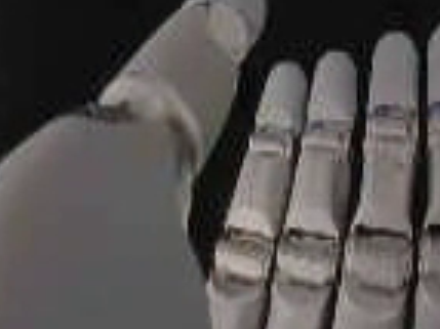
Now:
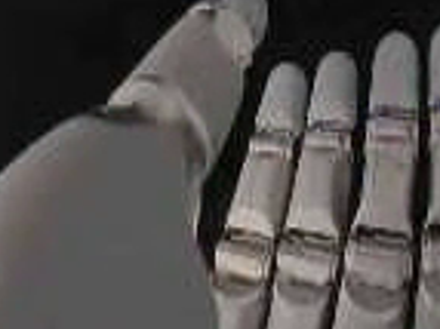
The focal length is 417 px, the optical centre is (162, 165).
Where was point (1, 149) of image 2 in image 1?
[22, 107]
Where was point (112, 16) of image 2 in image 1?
out of view
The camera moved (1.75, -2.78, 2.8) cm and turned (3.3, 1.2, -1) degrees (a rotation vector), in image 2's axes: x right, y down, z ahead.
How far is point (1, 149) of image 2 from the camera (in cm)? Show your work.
In image 1: (22, 107)
Lens distortion: too large to triangulate
Depth ~ 81.1 cm
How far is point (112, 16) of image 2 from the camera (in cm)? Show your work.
In image 1: out of view, so can't triangulate
Depth ~ 72.3 cm
